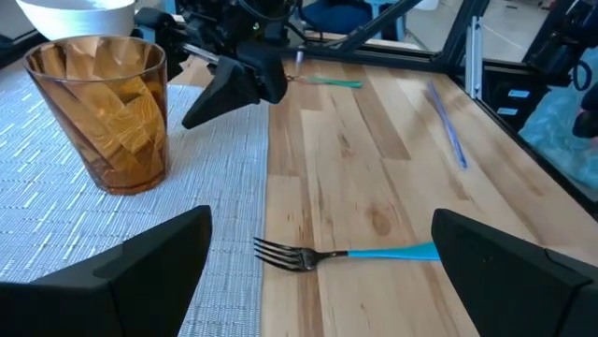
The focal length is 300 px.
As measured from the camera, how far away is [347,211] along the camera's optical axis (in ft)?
0.958

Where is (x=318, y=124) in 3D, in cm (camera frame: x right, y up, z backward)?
(2.2, 6.2, -40.6)

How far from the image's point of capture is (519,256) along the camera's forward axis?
0.071 metres

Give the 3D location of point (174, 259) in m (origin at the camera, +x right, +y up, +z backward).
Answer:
(-0.033, -0.023, -0.079)

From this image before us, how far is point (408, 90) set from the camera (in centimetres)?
54.2

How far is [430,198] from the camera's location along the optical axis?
0.323 metres

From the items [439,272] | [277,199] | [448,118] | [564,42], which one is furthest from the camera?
[564,42]

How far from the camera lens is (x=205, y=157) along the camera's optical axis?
322 mm

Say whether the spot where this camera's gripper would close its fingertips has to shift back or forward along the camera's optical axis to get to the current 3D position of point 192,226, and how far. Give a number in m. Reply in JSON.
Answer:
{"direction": "back", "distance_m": 0.021}

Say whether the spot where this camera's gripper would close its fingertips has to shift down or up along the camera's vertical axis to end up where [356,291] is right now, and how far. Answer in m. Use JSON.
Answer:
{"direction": "down", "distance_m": 0.072}

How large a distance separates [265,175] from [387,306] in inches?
6.54

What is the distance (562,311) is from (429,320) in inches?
7.18

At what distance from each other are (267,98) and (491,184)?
0.281 m

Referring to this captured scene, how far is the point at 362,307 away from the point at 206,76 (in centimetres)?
40.2

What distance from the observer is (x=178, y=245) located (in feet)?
0.266

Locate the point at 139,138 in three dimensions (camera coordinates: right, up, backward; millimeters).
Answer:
(-130, 27, -241)

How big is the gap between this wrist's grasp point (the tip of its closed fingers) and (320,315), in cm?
13.1

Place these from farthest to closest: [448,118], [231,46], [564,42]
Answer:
[564,42], [448,118], [231,46]

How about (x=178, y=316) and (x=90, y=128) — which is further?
(x=90, y=128)

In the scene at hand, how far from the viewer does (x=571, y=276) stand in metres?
0.062

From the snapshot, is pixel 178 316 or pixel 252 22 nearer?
pixel 178 316

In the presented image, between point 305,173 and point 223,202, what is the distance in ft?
0.306

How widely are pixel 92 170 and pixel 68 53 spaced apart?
0.308 ft

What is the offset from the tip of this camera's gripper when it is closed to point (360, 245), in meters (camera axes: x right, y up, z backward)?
(0.041, -0.045, -0.153)

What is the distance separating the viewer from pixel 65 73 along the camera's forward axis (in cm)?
23.6

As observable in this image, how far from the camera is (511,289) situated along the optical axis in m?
0.073

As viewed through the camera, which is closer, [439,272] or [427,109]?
[439,272]
